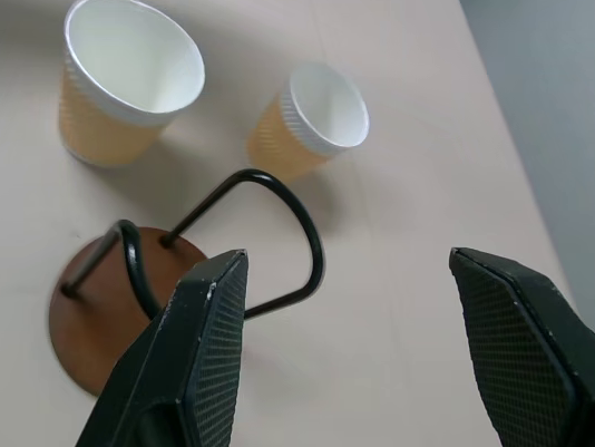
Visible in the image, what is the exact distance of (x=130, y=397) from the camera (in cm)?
6.2

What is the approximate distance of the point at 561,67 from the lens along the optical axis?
82.6 centimetres

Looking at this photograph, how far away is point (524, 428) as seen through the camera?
7.2 cm

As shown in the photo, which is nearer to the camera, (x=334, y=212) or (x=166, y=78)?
(x=166, y=78)

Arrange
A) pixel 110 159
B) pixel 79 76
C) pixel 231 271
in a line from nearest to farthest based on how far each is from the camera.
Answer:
pixel 231 271
pixel 79 76
pixel 110 159

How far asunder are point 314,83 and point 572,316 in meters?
0.297

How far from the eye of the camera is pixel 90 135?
0.825 ft

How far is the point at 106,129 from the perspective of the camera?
24.5 centimetres

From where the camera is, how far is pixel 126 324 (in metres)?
0.254

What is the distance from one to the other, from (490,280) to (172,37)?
241 mm

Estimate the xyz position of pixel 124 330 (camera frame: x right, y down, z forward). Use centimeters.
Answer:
(-9.9, 6.1, 25.2)

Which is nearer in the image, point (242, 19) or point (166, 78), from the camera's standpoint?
point (166, 78)

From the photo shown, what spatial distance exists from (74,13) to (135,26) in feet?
0.118

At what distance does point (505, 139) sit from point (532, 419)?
2.208 ft

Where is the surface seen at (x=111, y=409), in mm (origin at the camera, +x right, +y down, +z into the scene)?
(-26, 26, 62)

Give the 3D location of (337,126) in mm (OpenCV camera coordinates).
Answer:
(31, -75, 337)

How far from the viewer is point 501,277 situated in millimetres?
80

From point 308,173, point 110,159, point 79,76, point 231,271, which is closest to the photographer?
point 231,271

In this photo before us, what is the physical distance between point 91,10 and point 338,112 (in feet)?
0.588

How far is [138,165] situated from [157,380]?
258 millimetres

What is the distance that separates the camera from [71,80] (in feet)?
0.732

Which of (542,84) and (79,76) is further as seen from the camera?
(542,84)

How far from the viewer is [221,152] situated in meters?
0.339
